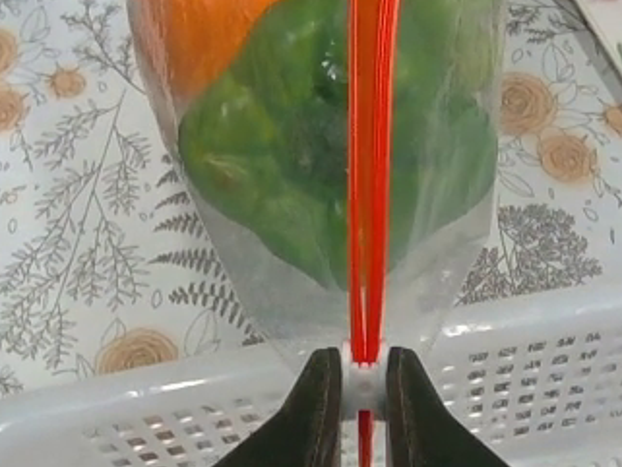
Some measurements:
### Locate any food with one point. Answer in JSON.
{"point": [316, 126]}

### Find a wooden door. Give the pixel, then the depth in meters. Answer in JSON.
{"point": null, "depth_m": null}

